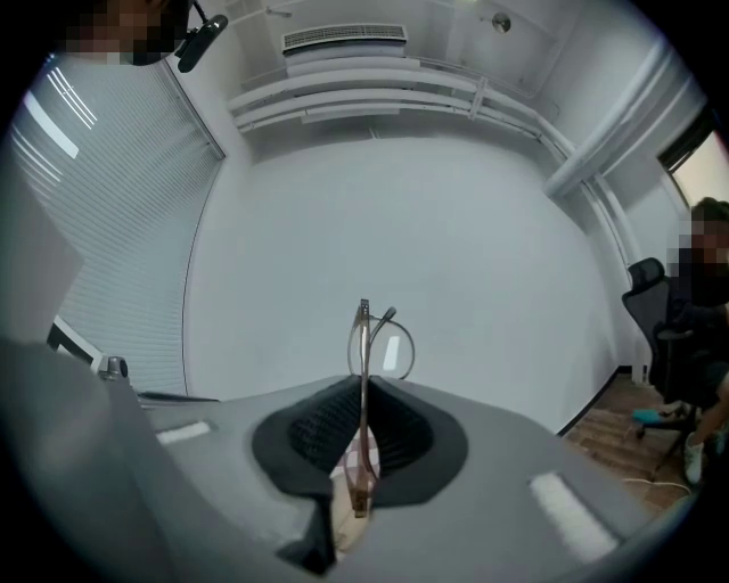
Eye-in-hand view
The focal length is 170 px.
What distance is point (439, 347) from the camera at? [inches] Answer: The camera is 30.4 inches from point (439, 347).
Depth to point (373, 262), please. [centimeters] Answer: Roughly 88.7 centimeters from the viewpoint.
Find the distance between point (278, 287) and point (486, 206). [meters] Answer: It's about 1.447 meters.
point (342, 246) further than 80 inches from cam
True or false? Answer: false
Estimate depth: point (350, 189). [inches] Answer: It's about 40.2 inches away.
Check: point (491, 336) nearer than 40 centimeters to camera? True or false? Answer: false
